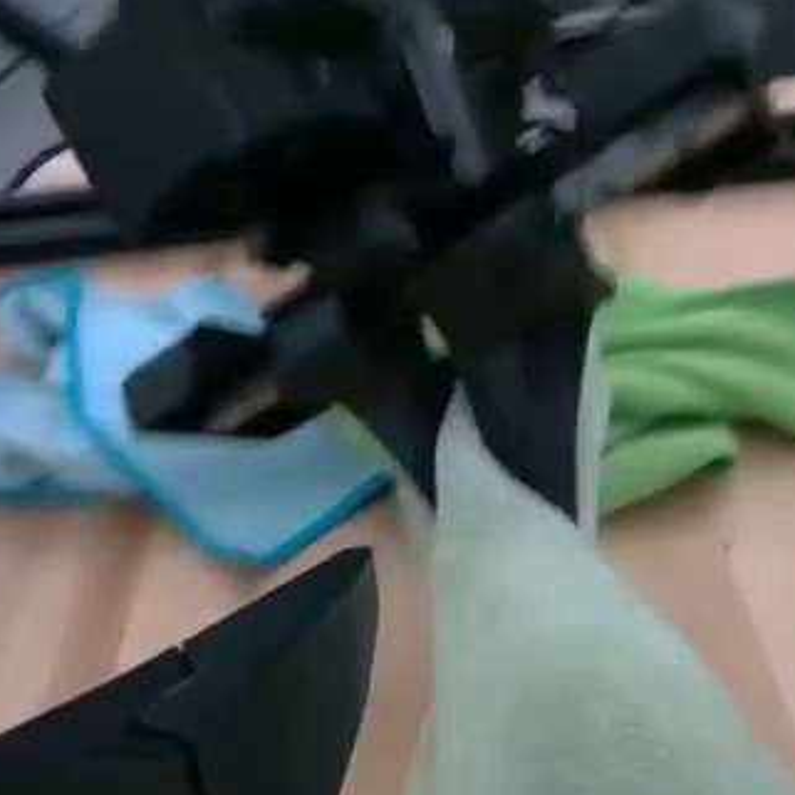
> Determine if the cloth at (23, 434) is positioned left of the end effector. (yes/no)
Yes.
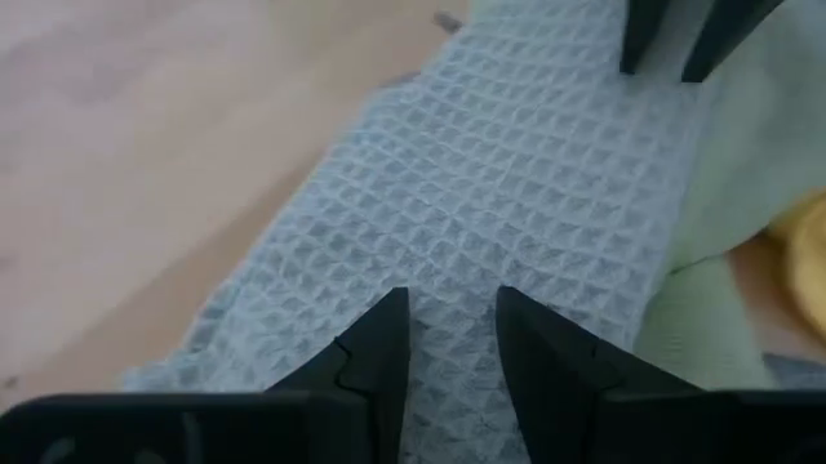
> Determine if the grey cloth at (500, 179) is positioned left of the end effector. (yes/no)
No.
